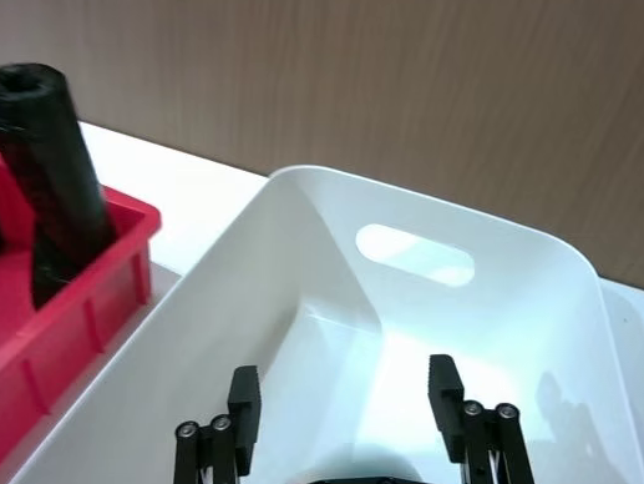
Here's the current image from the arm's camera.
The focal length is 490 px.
Give me a length estimate for the oval handle cutout. Reply in plain English.

The length of the oval handle cutout is about 79 millimetres.

Work out how far the oval handle cutout is from the camera's viewpoint. Reply in plain English.

Relative to the camera, the oval handle cutout sits at a depth of 320 millimetres.

What's the distance to the black tube at (26,95) from the camera position? Reply in plain English.

The black tube at (26,95) sits 231 millimetres from the camera.

